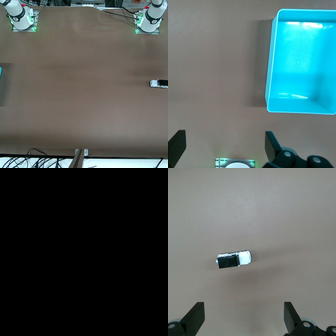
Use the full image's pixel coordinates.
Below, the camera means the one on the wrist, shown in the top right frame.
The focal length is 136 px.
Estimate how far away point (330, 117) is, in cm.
57.3
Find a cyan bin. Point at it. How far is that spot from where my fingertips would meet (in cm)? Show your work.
Where the fingertips would meet: pixel (226, 133), depth ≈ 16.4 cm
Cyan bin: pixel (270, 84), depth ≈ 43.9 cm
Forward = object depth − fingertip depth = 43.9 − 16.4 = 27.5 cm
Right of the fingertips ≈ 12.2 cm
Down from the fingertips ≈ -6.0 cm
Distance = √(forward² + right² + down²) = √(27.5² + 12.2² + (-6.0)²) = 30.7 cm
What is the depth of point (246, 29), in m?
0.485
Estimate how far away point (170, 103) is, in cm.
58.3
